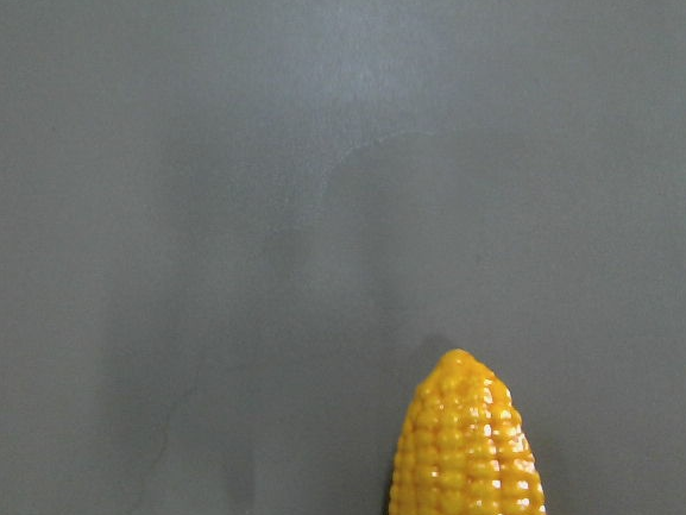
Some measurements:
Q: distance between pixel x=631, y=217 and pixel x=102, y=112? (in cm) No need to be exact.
21 centimetres
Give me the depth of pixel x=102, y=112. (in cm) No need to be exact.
21 centimetres
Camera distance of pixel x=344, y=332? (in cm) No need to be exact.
19 centimetres
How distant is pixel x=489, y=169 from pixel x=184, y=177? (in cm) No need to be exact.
12 centimetres
